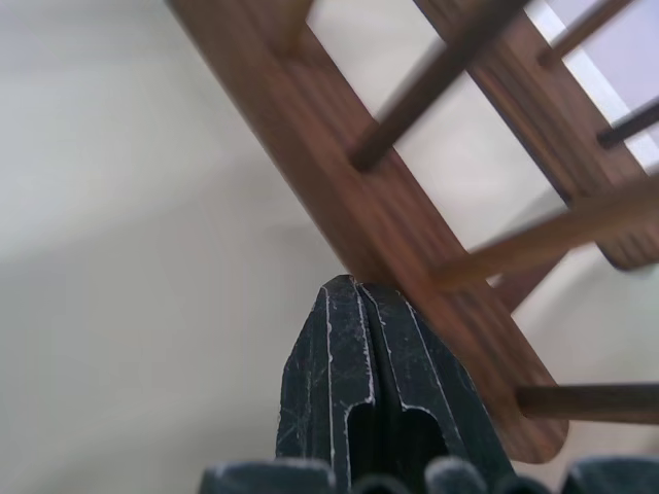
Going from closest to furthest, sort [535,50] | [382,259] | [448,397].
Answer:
[448,397] → [382,259] → [535,50]

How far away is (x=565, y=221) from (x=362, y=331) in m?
0.04

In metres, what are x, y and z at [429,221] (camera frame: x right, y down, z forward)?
(0.028, -0.007, 0.107)

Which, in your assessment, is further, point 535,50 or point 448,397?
point 535,50

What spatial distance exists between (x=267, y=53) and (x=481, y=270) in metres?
0.08

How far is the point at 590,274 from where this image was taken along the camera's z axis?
17.1 cm

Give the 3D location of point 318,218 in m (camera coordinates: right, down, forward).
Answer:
(-0.001, -0.008, 0.112)

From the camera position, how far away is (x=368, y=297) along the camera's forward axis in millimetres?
84

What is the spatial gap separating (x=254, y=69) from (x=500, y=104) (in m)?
0.11

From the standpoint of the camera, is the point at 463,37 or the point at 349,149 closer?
the point at 463,37

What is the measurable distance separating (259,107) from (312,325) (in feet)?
0.22

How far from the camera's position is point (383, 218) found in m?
0.10

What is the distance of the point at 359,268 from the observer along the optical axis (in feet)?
0.35

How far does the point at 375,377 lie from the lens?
6.3 centimetres

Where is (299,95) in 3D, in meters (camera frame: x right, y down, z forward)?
(-0.007, -0.041, 0.108)

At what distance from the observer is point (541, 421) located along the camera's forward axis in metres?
0.10

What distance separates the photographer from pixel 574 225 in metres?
0.08

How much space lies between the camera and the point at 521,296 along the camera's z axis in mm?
136

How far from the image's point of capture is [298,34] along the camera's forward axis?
108 millimetres

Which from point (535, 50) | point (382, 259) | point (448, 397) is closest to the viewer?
point (448, 397)

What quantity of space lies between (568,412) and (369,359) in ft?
0.21

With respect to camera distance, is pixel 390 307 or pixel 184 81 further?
pixel 184 81

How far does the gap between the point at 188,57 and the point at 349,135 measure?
0.211ft
